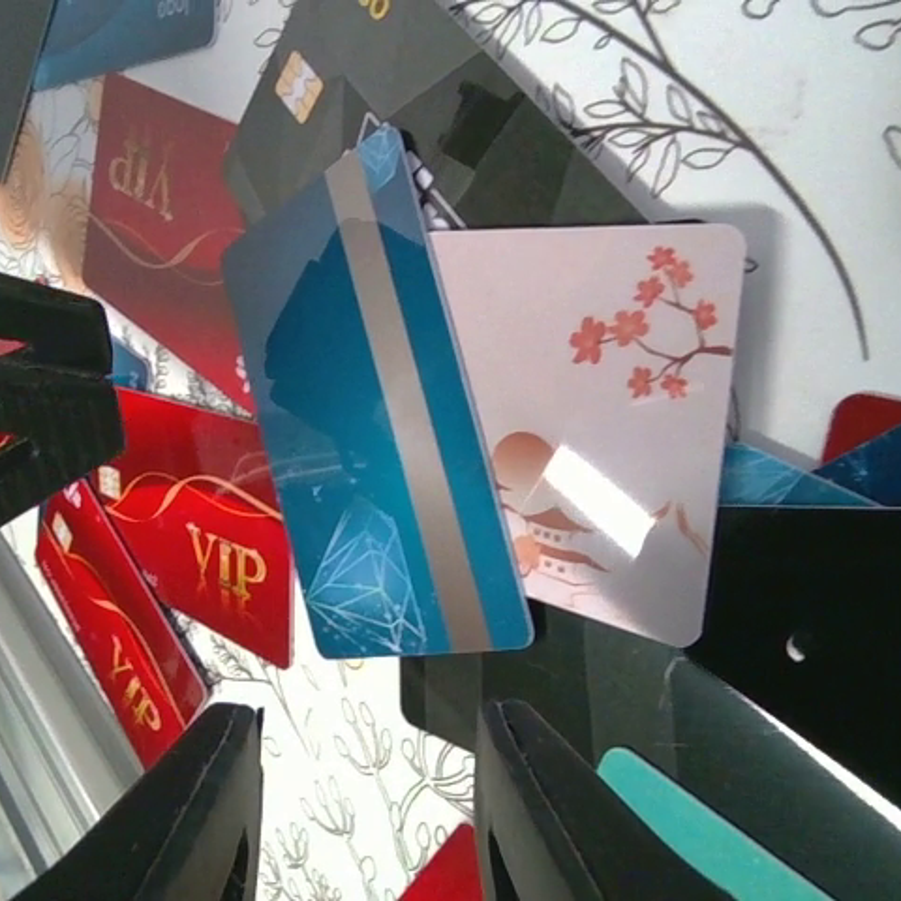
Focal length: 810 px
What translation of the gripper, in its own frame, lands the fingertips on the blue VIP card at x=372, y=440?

Left by 2 mm / up by 13 mm / forward by 58 mm.

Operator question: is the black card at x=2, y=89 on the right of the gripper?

No.

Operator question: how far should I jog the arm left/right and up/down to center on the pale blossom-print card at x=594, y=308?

Right by 29 mm / up by 43 mm.

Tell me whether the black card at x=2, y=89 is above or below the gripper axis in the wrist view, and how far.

Up by 69 mm.

